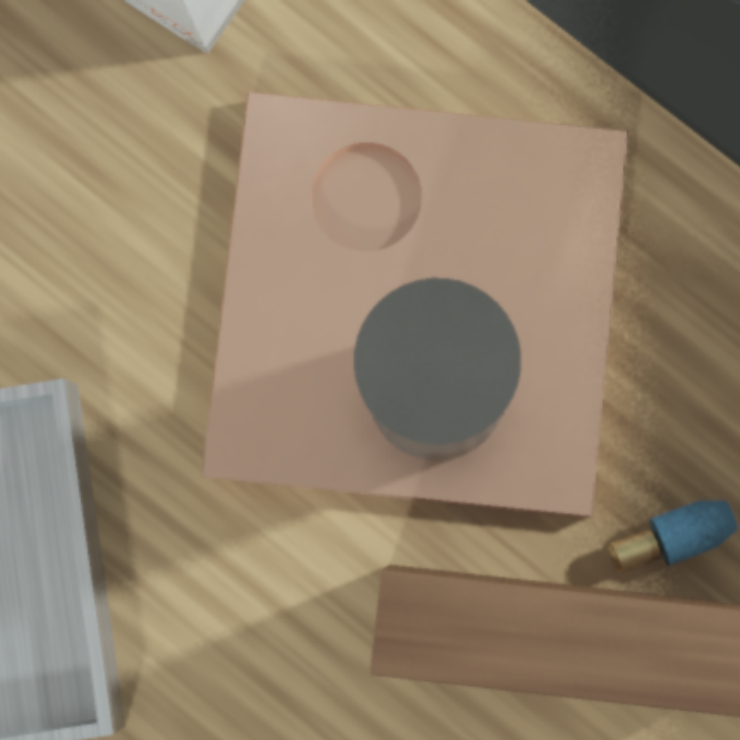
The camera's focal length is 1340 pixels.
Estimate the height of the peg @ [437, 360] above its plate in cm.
roughly 7 cm
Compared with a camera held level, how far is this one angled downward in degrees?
roughly 83°
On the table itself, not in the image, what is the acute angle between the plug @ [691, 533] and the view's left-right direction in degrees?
roughly 20°
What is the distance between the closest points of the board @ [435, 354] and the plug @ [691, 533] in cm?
roughly 1 cm
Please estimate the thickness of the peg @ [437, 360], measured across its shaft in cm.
roughly 4 cm
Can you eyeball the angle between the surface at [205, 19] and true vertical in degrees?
roughly 0°
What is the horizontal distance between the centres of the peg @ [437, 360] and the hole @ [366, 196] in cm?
roughly 6 cm
